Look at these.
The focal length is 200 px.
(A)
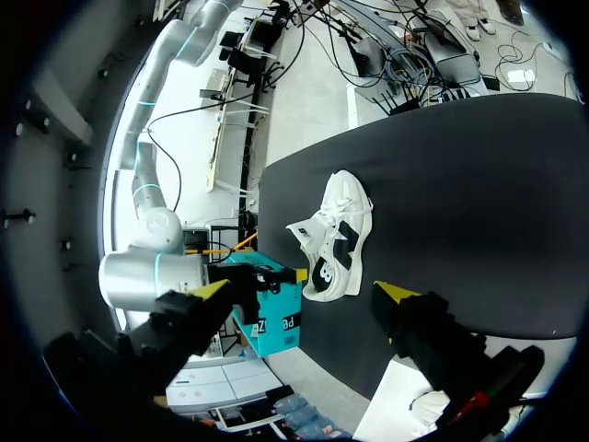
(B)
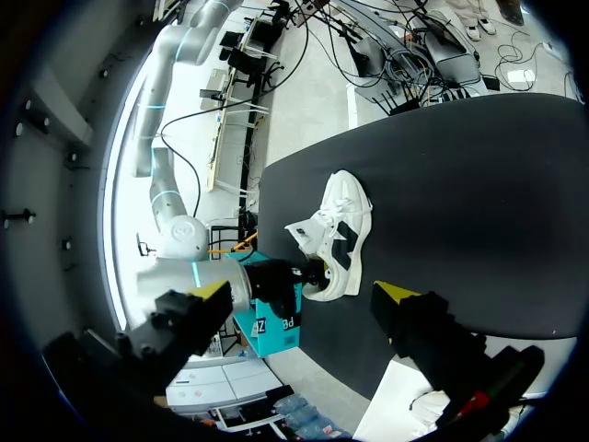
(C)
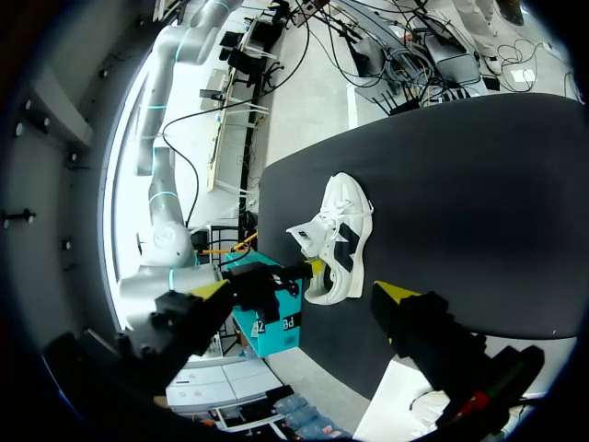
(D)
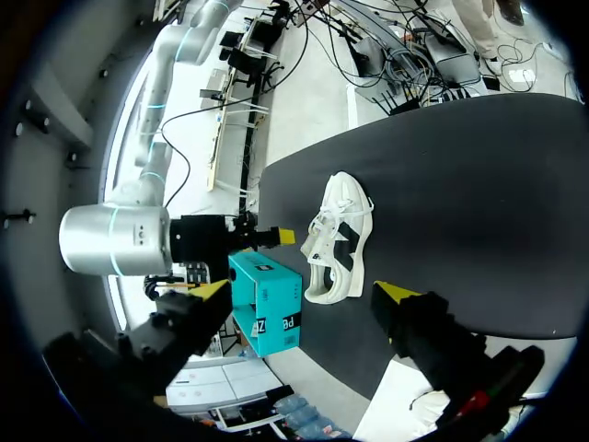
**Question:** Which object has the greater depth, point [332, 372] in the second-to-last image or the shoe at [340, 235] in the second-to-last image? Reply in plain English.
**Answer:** That would be point [332, 372] in the second-to-last image.

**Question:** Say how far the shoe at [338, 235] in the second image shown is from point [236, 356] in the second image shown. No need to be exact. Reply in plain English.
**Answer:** Straight line: 346 centimetres.

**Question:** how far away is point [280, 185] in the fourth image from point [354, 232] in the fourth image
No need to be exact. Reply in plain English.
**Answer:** Just about 43 centimetres.

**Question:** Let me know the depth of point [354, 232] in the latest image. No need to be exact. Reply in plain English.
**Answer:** Looks like 38 centimetres.

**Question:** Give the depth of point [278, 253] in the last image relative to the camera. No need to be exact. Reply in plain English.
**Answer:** Depth: 74 centimetres.

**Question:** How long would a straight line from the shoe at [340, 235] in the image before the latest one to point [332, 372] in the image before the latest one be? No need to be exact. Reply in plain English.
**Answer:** Looks like 44 centimetres.

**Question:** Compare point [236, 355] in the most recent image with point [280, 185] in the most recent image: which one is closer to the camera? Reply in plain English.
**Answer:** Going with point [280, 185] in the most recent image.

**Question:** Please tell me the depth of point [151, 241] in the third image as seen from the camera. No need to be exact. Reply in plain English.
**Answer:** Looks like 27 centimetres.

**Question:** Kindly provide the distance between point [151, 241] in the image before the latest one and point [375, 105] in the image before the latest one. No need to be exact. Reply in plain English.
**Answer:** roughly 147 centimetres

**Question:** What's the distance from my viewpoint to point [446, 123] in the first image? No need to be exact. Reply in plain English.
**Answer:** It's 24 centimetres away.

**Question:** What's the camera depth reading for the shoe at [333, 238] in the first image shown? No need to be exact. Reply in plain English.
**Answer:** Maybe 37 centimetres.

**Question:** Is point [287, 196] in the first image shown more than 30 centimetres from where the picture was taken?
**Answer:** Yep.

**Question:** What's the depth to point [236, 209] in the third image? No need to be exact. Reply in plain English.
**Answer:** It's 337 centimetres away.

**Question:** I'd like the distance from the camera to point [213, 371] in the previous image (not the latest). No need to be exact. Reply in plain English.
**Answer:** Its depth is about 218 centimetres.

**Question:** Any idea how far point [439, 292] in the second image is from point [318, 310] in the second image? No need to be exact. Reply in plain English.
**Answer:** About 35 centimetres, straight-line.

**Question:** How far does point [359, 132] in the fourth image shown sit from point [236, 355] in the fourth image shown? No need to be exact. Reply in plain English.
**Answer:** Looks like 368 centimetres.

